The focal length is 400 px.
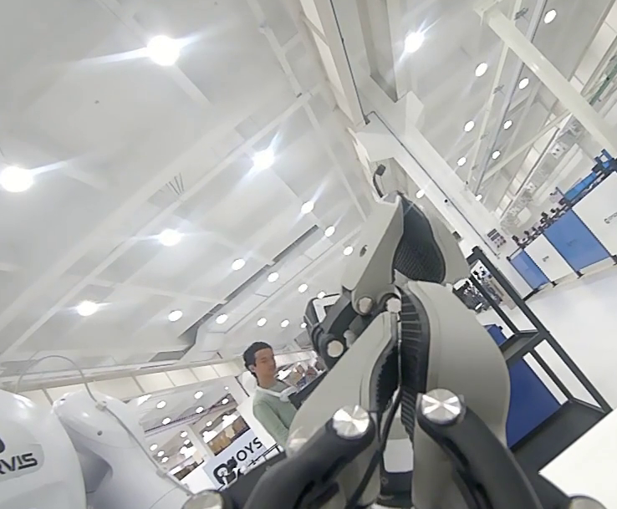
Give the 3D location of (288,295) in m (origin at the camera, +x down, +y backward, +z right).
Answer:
(0.699, -6.792, -0.320)

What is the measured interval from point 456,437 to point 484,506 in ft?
0.046

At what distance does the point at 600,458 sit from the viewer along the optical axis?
0.508 m

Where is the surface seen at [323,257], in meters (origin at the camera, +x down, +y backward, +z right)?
(0.079, -6.862, 0.263)

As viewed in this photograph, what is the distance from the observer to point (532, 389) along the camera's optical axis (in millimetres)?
1507

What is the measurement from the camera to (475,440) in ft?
0.239

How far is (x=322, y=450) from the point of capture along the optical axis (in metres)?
0.077

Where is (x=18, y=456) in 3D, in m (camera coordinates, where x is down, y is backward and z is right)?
(0.170, -0.344, -0.245)

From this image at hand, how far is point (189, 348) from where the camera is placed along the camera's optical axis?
21.665 ft

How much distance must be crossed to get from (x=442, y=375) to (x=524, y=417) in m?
1.752

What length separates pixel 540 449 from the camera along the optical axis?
4.276ft

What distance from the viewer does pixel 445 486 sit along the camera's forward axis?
0.255 feet

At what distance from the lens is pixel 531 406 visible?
58.93 inches

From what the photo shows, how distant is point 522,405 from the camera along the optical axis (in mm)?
1512
